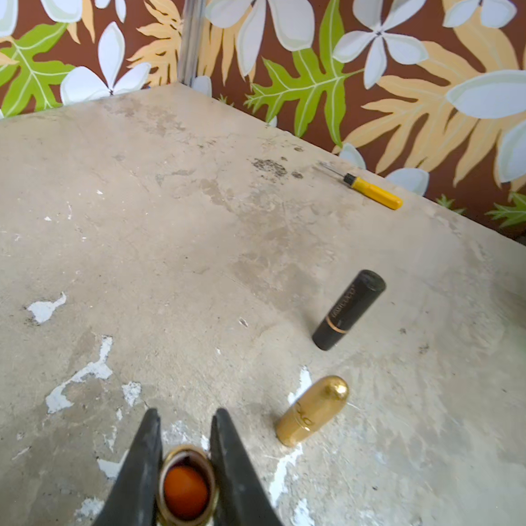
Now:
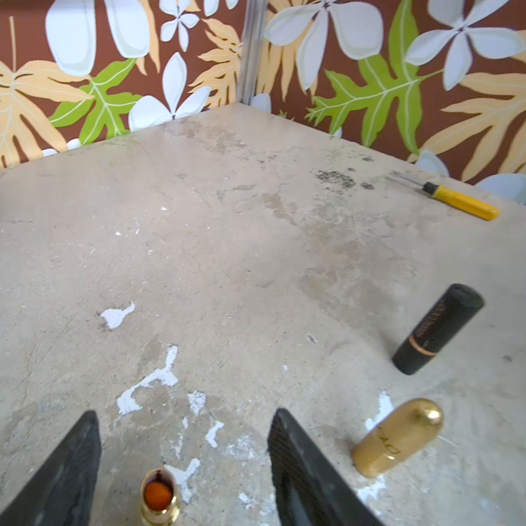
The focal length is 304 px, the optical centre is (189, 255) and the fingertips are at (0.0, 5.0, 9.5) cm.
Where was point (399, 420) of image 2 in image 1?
[313, 396]
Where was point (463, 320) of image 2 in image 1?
[369, 302]
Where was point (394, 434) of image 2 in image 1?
[310, 408]
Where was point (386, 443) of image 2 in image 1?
[303, 417]
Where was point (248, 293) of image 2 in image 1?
[185, 280]
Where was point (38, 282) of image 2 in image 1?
out of view
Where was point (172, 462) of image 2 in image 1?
[105, 456]
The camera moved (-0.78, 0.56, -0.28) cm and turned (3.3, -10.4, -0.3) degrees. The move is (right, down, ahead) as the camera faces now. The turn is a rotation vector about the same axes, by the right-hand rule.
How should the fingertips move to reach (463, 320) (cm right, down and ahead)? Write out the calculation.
In image 1: (369, 302)
Lens distortion: small
With the camera's turn undone = (369, 302) rotated by (-3.3, 10.4, 0.3) degrees = (456, 329)
Parallax in y = 329 − 320 = 9 px, too small to triangulate
Depth ≈ 19.5 cm
Right of the camera ≈ 17.6 cm
Down from the camera ≈ 3.9 cm
From the fingertips = (right, down, depth) − fingertips = (17.6, 3.9, 19.5) − (0.0, 5.0, 9.5) = (17.6, -1.1, 10.0) cm
Between the fingers? no
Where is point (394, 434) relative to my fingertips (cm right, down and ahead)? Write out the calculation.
In image 1: (310, 408)
Lens distortion: small
With the camera's turn undone = (310, 408) rotated by (-3.3, 10.4, 0.3) degrees = (384, 448)
Parallax in y = 448 − 434 = 14 px
Pixels from centre = 448 − 255 = 193 px
Depth = (focal length × move down − pixels from centre × move ahead) ÷ parallax = (304 × 0.56 − 193 × (-0.28)) ÷ 14 = (170.24 − (-54.04)) ÷ 14 = 224.28 ÷ 14 = 16.0 cm
Right of the camera ≈ 10.9 cm
Down from the camera ≈ 8.8 cm
From the fingertips = (right, down, depth) − fingertips = (10.9, 8.8, 16.0) − (0.0, 5.0, 9.5) = (10.9, 3.8, 6.5) cm
Between the fingers? no
